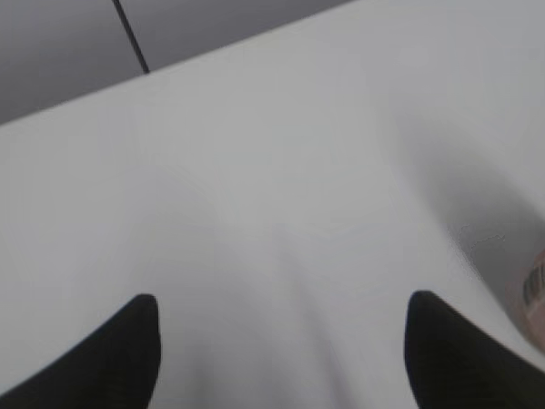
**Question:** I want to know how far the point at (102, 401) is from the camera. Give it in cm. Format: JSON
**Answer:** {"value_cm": 8.6}

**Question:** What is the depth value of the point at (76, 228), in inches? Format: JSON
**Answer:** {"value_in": 13.7}

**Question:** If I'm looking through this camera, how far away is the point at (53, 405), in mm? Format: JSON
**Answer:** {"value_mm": 73}

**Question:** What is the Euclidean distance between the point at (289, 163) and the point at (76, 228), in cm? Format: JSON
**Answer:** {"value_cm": 17.3}

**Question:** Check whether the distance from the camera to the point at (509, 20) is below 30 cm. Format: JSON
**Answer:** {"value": false}

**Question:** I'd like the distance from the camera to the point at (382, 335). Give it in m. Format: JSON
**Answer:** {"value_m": 0.268}

